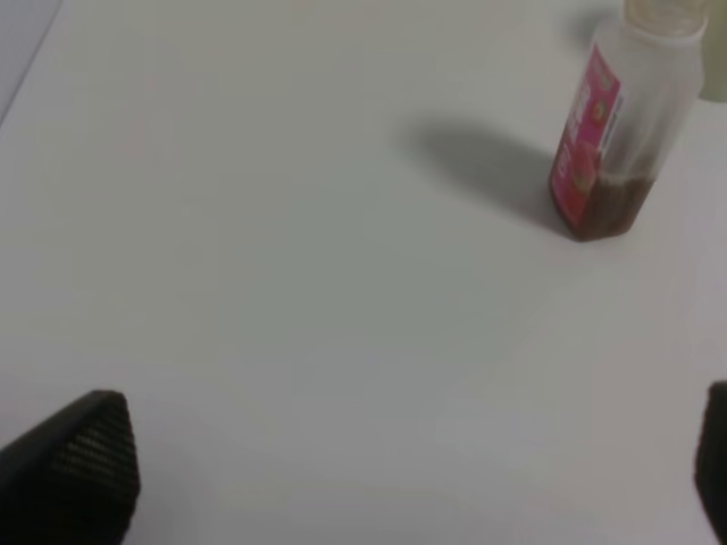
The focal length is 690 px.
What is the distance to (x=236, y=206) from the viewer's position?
1.379 feet

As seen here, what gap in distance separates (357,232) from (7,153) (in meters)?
0.232

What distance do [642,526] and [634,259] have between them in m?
0.158

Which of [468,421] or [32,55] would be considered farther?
[32,55]

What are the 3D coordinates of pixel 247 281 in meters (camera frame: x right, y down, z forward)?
(-0.069, 0.002, 0.384)

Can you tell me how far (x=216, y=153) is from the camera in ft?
1.472

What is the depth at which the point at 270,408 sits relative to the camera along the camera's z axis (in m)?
0.335

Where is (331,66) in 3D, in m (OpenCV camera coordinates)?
(-0.029, -0.156, 0.512)

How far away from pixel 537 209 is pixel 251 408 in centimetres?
21.2

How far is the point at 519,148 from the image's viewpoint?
18.13 inches

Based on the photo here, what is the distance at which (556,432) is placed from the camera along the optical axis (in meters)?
0.332

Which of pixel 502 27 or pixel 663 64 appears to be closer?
pixel 663 64

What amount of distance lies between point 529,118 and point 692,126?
111 mm

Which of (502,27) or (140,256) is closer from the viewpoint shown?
(140,256)

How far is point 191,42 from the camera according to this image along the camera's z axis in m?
0.526

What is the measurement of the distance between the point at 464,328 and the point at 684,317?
0.395 feet

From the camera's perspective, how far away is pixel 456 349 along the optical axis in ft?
1.180

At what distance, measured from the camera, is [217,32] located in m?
0.535

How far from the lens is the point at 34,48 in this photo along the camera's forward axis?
0.517 metres

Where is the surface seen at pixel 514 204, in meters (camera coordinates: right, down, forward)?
(0.089, -0.044, 0.427)

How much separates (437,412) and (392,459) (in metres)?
0.033
